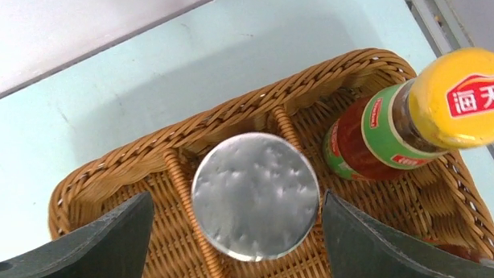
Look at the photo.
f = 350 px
Determine the left-right offset of the silver-lidded jar from the fingertips. Use a full sentence. -> The TCP must translate sideways to align with the silver-lidded jar, by 0.3 inches to the right.
Along the tool's pointing axis, how far past the tip is the silver-lidded jar? Use a full sentence. -> In the gripper's forward direction, the gap from the tips to the silver-lidded jar measures 0.3 inches.
